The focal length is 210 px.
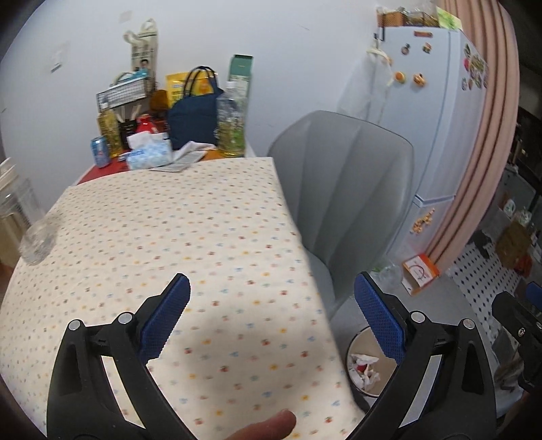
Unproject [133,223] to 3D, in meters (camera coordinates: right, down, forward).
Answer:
(-0.269, 0.014, 0.345)

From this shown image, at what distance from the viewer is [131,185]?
1.518ft

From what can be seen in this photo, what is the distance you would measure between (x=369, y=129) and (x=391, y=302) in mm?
591

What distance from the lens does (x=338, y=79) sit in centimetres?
90.1

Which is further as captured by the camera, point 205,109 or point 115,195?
point 205,109

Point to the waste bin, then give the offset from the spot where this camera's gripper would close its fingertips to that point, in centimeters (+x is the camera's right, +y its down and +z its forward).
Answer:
(368, 367), offset (36.5, 53.3, 43.5)

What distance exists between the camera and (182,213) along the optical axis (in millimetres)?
381

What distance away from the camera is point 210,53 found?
0.70 metres

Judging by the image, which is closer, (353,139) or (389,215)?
(389,215)

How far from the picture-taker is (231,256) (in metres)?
0.31

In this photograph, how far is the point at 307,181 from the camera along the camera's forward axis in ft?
2.19

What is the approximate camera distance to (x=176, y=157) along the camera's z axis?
0.58 meters

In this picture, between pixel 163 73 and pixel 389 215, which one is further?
pixel 163 73

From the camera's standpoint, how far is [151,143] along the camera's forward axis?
0.52 meters

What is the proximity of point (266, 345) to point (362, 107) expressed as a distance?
120.6 cm

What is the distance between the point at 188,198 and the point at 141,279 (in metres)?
0.21

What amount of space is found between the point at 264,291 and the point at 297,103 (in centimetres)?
98.2

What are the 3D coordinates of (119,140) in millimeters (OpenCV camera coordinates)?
(-626, -314, 654)
